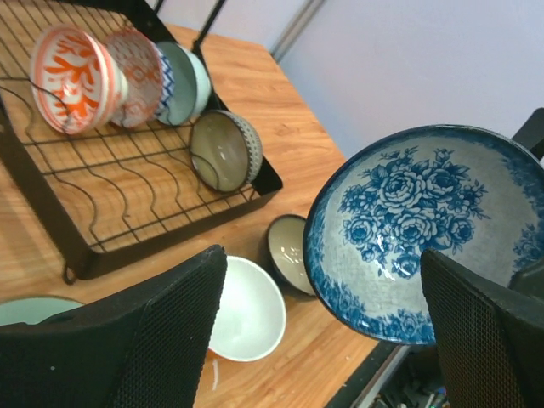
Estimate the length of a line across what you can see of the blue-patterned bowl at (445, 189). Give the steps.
Actual span: about 11.5 cm
Edge pixels: (324, 305), (521, 147)
Span in pixels = sqrt((521 - 324)^2 + (305 - 147)^2) = 253 px
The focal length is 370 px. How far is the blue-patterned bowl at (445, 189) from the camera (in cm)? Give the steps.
Depth = focal length * actual span / span in pixels = 370 * 11.5 / 253 = 16.8 cm
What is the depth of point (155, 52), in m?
0.43
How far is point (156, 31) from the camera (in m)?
0.58
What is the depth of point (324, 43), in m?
0.91
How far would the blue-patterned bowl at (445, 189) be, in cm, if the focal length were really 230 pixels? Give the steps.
Depth = focal length * actual span / span in pixels = 230 * 11.5 / 253 = 10.5 cm
